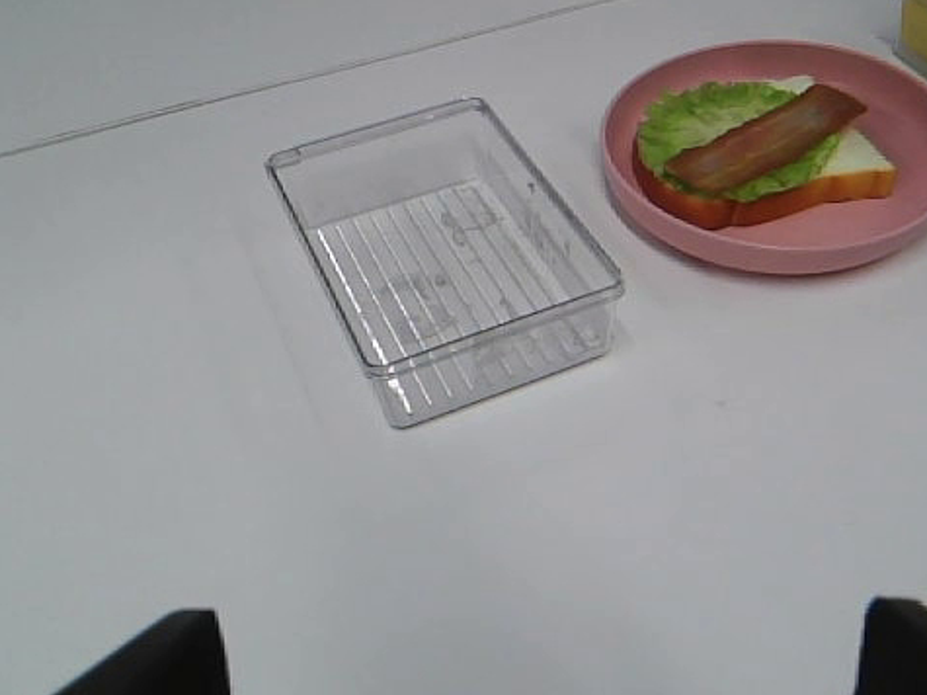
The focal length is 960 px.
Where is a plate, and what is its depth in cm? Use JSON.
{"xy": [914, 127], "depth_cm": 58.9}
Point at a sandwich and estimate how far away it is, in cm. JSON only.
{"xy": [748, 153], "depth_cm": 55.5}
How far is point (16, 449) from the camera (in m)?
0.47
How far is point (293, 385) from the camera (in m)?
0.49
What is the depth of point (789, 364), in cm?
49.1
